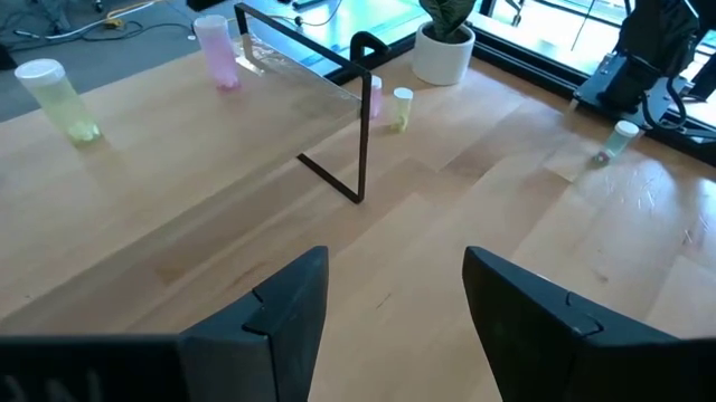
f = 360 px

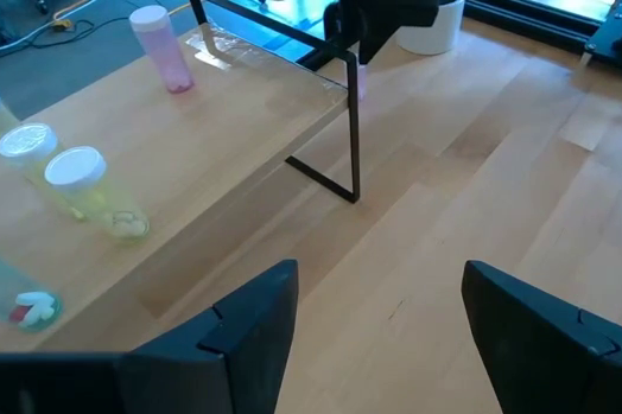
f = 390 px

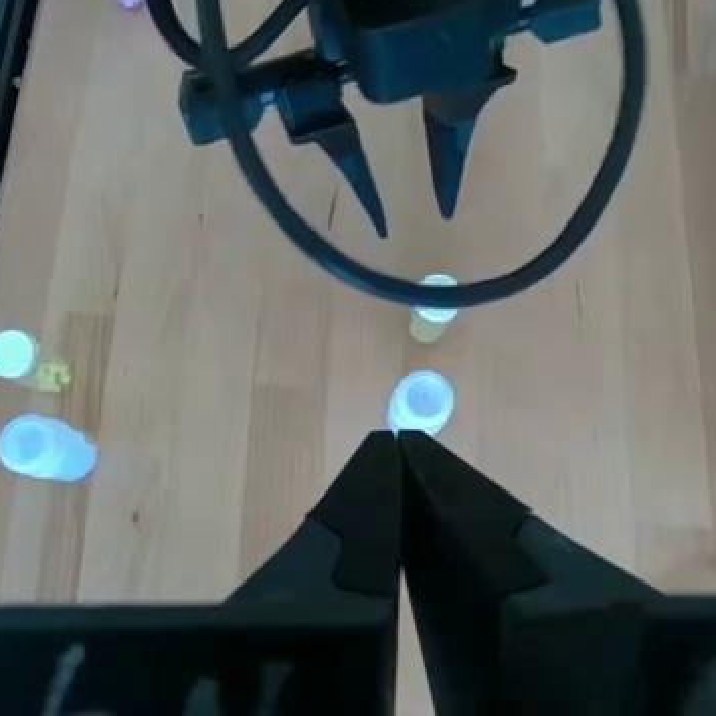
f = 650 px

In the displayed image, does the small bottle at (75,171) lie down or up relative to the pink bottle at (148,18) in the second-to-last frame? down
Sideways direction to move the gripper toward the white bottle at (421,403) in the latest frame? right
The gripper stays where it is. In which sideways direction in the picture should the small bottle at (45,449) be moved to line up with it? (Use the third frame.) right
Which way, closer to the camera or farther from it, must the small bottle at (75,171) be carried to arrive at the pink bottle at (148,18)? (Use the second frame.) farther
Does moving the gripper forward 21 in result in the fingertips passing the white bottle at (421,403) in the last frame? yes
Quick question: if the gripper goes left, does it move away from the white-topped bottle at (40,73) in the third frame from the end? no
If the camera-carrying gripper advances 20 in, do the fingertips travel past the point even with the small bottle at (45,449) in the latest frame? yes
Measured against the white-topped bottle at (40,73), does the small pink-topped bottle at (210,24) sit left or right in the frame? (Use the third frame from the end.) right
